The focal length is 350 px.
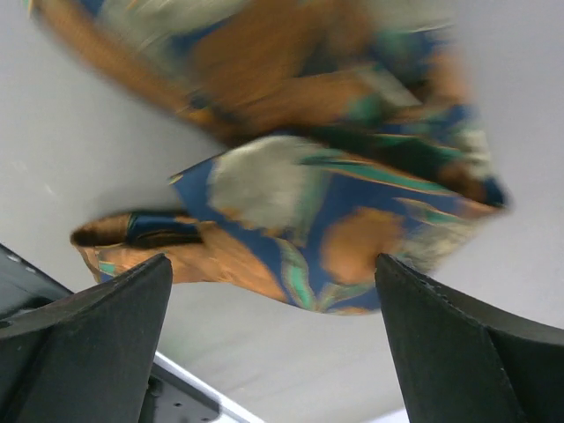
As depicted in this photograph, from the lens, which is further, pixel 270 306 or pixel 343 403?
pixel 343 403

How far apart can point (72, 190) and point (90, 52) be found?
0.268ft

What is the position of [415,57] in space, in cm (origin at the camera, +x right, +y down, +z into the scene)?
(5.4, -6.3, 13.7)

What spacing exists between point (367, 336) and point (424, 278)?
0.185 metres

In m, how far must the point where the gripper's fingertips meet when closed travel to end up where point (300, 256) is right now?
0.013

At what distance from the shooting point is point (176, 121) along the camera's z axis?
0.487 ft

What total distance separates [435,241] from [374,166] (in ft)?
0.184

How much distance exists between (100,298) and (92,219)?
0.093m

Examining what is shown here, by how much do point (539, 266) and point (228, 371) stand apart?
257 mm

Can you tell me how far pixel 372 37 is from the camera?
0.428 ft

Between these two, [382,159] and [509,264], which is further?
[509,264]

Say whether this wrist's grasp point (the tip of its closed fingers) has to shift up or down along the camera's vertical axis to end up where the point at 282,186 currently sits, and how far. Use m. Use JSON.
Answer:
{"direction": "up", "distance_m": 0.031}

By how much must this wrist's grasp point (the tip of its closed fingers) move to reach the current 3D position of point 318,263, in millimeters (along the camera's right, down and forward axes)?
(20, 1, 5)

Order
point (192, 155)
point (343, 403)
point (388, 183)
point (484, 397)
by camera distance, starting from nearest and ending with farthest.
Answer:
1. point (484, 397)
2. point (388, 183)
3. point (192, 155)
4. point (343, 403)

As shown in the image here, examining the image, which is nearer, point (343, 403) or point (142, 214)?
point (142, 214)

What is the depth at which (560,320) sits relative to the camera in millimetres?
320

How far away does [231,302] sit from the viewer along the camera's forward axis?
0.229 m

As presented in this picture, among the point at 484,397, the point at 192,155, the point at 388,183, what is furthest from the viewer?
the point at 192,155

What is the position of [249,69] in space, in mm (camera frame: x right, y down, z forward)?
(-9, -42, 99)

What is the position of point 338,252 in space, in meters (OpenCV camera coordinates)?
(0.025, 0.016, 0.150)

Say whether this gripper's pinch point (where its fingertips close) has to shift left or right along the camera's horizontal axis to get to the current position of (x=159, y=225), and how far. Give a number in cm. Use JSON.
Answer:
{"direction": "left", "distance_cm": 5.5}

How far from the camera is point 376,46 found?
132 millimetres

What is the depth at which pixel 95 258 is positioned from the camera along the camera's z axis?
0.517 ft

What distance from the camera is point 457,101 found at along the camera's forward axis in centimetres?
15.2

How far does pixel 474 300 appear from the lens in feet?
0.317

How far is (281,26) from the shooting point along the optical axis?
8.9 centimetres
